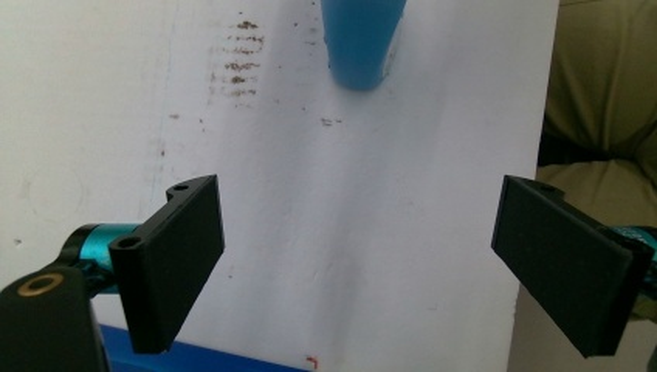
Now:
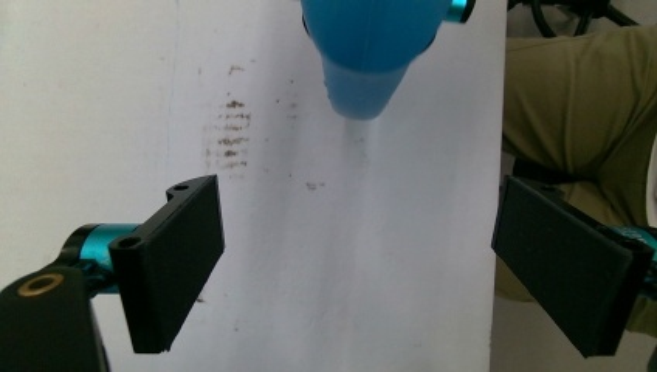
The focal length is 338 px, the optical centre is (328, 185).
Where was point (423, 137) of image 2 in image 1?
[458, 74]
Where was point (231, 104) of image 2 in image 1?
[243, 25]
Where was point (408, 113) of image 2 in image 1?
[442, 47]
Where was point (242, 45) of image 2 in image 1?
out of view
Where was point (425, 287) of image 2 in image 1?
[446, 244]
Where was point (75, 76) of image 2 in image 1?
out of view
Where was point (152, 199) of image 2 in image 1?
[148, 126]
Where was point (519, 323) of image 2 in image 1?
[524, 316]
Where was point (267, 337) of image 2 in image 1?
[264, 287]
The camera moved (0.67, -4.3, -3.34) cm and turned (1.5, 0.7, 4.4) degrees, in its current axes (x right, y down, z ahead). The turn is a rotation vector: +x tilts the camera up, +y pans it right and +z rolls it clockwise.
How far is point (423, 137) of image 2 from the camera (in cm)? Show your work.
Same point in image 1: (458, 74)
Lens distortion: small
Without the rotation = (458, 74) rotated by (-1.5, -0.7, -4.4) degrees = (444, 75)
Shift in y = 75 - 137 = -62 px
Pixels from centre = 75 - 185 = -110 px
Depth = (focal length · move down - pixels from centre · move ahead) / shift = (338 · (-4.3) - (-110) · (-3.34)) / (-62) = (-1453.4 - 367.4) / (-62) = -1820.8 / (-62) = 29.4 cm
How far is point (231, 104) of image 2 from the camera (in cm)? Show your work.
Same point in image 1: (243, 25)
Lens distortion: small
Without the rotation = (243, 25) rotated by (-1.5, -0.7, -4.4) degrees = (228, 42)
Shift in y = 42 - 104 = -62 px
Pixels from centre = 42 - 185 = -143 px
Depth = (focal length · move down - pixels from centre · move ahead) / shift = (338 · (-4.3) - (-143) · (-3.34)) / (-62) = (-1453.4 - 477.62) / (-62) = -1931.02 / (-62) = 31.1 cm
